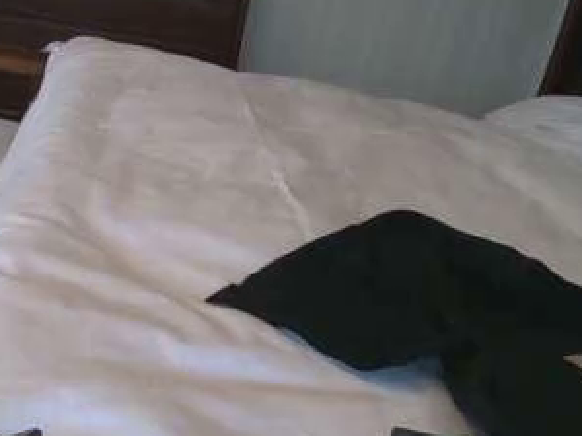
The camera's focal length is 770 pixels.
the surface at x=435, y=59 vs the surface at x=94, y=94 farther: the surface at x=435, y=59
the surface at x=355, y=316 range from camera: 0.6 m
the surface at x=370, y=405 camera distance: 0.5 m
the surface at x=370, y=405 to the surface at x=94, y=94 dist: 0.9 m
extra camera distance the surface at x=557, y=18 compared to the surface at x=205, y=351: 3.4 m
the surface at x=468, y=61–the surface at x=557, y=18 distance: 0.5 m
